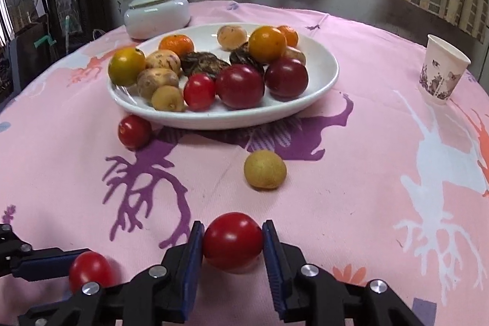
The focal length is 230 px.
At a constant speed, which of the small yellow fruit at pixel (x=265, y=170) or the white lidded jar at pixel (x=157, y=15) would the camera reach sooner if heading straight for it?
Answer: the small yellow fruit
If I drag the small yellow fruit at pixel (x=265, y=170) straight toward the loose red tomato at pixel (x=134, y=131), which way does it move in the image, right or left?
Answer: left
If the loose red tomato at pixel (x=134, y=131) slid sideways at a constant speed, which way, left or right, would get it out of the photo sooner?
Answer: left
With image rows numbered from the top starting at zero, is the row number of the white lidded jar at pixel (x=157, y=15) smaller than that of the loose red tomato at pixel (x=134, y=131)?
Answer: yes
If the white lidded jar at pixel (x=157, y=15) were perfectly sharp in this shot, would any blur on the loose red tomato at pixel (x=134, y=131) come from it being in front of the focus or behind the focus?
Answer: in front of the focus
